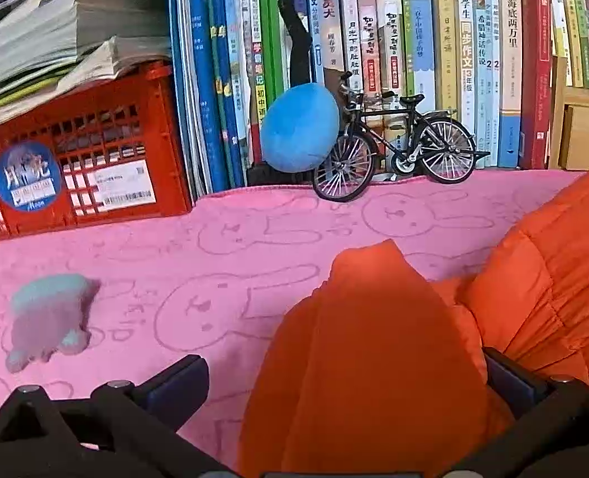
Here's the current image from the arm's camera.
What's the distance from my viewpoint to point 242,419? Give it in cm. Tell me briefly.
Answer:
16 cm from the camera.
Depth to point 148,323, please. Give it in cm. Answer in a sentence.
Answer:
I'd estimate 23 cm.
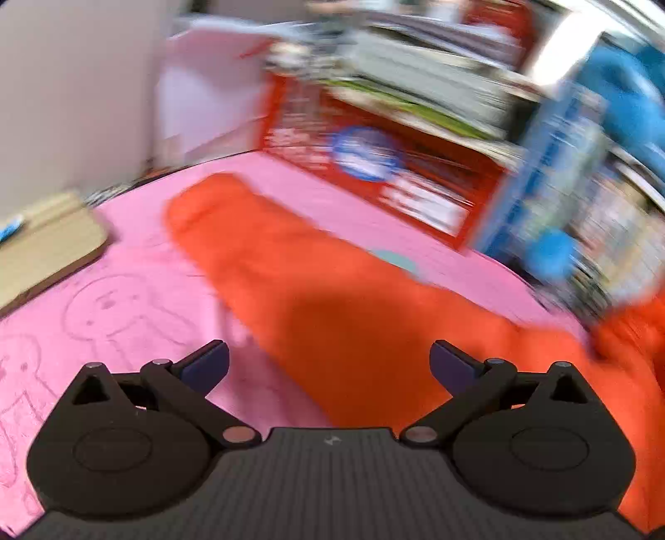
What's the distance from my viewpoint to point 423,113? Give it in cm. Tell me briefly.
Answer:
28 cm from the camera.
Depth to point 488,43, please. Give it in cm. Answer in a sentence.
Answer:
I'd estimate 23 cm.
